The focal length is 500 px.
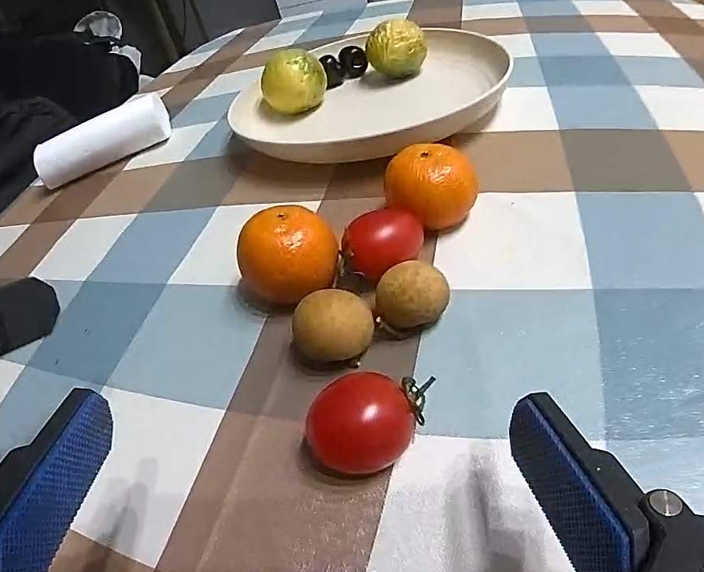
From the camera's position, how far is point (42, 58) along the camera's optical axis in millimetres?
668

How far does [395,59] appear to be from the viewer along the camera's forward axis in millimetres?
327

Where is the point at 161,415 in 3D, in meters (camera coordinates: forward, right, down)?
(0.176, -0.073, 0.051)

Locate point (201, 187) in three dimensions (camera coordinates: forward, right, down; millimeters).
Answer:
(306, -98, -64)

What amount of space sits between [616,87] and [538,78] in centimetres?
5.9

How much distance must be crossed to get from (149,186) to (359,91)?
0.563 ft

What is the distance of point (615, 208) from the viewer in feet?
0.66

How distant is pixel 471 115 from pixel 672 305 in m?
0.15

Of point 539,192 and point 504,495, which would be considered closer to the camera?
point 504,495

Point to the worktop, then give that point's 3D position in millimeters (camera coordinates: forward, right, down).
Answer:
(689, 221), at (184, 154, -27)

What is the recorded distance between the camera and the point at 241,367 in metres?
0.19

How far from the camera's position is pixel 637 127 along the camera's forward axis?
24.4 cm

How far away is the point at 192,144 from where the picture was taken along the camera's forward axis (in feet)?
1.20

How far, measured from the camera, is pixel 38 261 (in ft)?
0.97

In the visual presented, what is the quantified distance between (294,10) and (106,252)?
5.732ft

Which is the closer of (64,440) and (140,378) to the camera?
(64,440)

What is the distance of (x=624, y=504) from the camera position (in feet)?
0.23

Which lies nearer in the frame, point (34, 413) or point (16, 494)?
point (16, 494)
